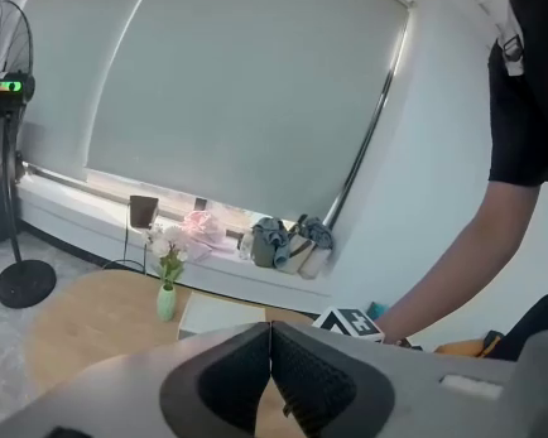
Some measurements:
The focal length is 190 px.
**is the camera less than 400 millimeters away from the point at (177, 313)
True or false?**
False.

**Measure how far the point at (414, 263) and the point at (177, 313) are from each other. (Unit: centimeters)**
Around 161.6 centimeters.

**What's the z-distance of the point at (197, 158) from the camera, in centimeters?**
Around 112.5 centimeters.

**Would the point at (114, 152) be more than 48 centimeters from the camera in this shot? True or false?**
True.

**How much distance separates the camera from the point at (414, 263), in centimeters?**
Around 129.6 centimeters.

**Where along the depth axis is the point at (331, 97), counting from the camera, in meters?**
Around 1.089 meters.

